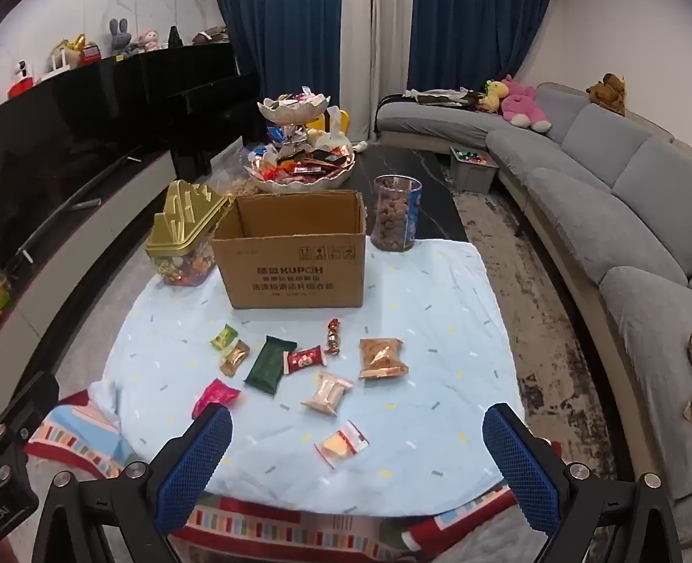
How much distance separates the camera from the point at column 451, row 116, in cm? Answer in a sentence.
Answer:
The estimated depth of the point at column 451, row 116 from the camera is 179.5 centimetres.
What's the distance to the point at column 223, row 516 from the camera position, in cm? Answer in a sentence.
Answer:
The estimated depth of the point at column 223, row 516 from the camera is 35.2 centimetres.
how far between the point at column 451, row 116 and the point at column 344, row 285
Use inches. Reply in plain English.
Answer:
Straight-line distance, the point at column 451, row 116 to the point at column 344, row 285: 73.9 inches.
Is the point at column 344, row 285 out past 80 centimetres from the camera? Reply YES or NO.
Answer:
NO
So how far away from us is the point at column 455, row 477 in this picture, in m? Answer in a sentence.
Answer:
The point at column 455, row 477 has a depth from the camera of 0.306 metres.
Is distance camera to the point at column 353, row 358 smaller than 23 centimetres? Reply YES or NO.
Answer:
NO
